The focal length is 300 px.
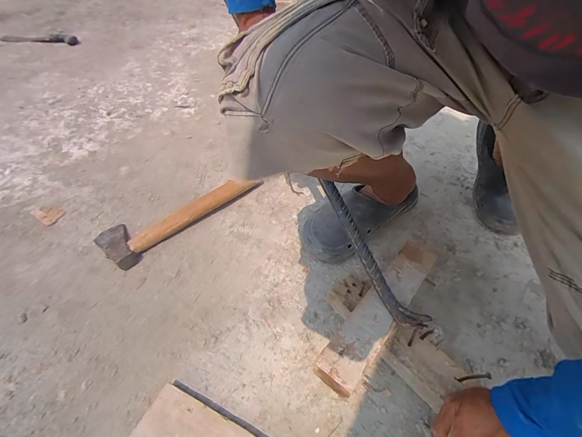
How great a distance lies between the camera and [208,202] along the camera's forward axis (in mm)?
604

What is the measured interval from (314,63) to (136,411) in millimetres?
473

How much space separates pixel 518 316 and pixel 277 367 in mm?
396

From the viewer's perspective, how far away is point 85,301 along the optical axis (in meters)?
0.498

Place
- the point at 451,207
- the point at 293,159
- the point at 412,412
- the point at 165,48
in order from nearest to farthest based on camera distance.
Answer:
the point at 293,159 → the point at 412,412 → the point at 451,207 → the point at 165,48

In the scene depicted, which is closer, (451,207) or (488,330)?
(488,330)

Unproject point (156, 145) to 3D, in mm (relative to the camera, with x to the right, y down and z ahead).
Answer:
(-349, -189, 772)

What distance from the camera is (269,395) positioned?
0.414 meters

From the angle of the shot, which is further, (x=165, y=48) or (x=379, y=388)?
(x=165, y=48)

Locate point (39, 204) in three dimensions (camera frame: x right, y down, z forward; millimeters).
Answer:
(-551, -31, 650)

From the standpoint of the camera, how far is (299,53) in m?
0.197

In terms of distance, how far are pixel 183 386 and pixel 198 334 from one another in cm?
7.2

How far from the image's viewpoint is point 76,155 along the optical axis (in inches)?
29.41

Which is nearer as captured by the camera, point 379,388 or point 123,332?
point 379,388

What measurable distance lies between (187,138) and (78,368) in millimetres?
571

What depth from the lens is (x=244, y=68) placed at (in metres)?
0.202

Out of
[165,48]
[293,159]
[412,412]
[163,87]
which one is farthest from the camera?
[165,48]

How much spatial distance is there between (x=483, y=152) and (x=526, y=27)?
481 millimetres

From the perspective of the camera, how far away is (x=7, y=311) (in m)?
0.490

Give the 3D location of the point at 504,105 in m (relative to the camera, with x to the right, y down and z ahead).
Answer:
(0.231, -0.122, 0.321)

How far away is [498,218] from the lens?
58.8 cm

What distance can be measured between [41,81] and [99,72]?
0.194 meters

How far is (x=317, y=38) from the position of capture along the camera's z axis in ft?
0.665
